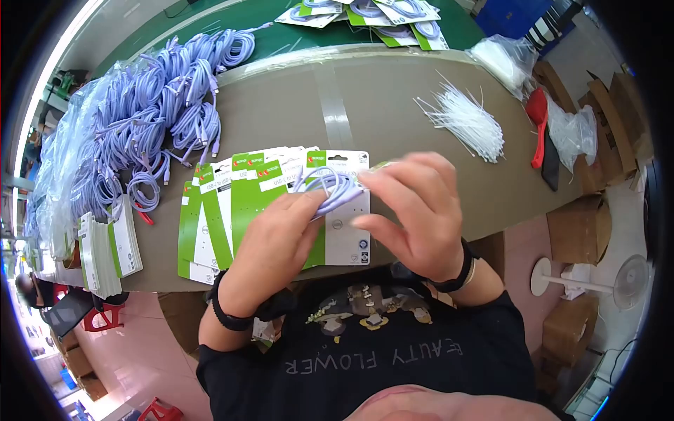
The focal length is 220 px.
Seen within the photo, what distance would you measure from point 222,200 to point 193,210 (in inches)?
2.59

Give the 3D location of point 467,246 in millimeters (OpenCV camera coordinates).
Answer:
(152, 36, 205)

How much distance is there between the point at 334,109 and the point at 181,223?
345 mm

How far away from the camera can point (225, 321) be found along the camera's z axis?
0.624 ft

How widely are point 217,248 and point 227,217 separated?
0.06m

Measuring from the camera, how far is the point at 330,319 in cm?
27.0

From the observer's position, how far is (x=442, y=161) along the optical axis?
5.96 inches

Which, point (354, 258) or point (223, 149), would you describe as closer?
point (354, 258)

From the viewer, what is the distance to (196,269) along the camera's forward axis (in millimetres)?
323

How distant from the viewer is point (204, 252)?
324mm

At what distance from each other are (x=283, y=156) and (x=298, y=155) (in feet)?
0.08

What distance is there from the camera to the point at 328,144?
1.119 ft

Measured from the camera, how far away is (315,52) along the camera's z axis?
360 mm

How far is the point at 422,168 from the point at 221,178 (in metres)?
0.32

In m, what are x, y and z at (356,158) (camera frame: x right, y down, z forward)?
(0.040, -0.090, 0.338)

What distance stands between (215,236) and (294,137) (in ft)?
0.71

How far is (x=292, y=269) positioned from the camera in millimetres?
192

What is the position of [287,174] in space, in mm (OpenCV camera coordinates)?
(-70, -63, 333)

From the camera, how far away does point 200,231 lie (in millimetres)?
326
